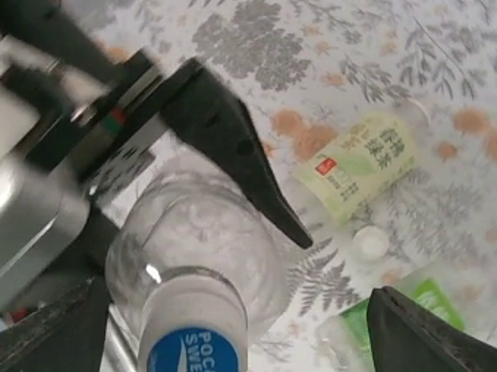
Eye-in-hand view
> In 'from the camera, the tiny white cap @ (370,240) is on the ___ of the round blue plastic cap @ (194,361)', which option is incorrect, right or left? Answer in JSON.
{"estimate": "left"}
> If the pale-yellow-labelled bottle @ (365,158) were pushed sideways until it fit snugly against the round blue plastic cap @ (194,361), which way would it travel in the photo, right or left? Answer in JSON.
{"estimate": "left"}
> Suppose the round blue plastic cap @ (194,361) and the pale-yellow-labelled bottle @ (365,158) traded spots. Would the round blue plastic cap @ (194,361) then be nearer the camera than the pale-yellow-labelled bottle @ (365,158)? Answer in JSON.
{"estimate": "no"}
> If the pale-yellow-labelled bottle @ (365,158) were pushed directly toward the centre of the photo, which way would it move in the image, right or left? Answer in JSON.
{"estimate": "left"}
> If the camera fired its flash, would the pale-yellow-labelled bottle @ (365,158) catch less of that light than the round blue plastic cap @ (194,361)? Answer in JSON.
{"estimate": "yes"}
